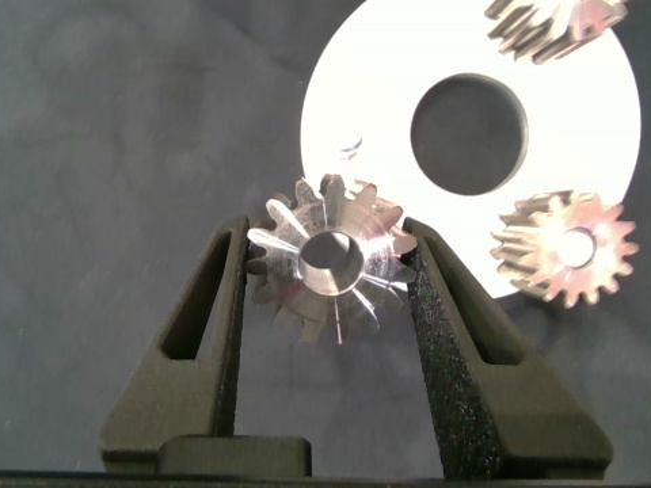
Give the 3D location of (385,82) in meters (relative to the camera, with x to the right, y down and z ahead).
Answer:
(0.024, -0.066, 0.182)

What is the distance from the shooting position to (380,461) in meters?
0.204

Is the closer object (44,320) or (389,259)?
(389,259)

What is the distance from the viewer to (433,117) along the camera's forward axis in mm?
189

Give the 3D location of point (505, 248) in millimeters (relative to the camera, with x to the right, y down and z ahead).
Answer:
(72, 2, 183)

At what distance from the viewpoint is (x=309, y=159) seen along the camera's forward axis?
0.183m

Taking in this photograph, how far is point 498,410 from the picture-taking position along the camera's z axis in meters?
0.071

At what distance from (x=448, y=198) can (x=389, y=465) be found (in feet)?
0.406

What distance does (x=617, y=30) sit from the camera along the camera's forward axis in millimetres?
194

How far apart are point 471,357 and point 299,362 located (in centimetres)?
12.7

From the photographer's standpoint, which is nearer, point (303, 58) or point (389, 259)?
point (389, 259)

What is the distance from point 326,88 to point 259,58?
32 millimetres

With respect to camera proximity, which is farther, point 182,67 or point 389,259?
point 182,67

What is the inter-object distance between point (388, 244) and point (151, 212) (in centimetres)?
12.0

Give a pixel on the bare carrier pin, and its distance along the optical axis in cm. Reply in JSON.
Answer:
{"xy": [351, 143], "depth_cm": 18.3}

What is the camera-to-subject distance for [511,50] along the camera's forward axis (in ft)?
0.599

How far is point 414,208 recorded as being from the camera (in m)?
0.187

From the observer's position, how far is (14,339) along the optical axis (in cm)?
18.7
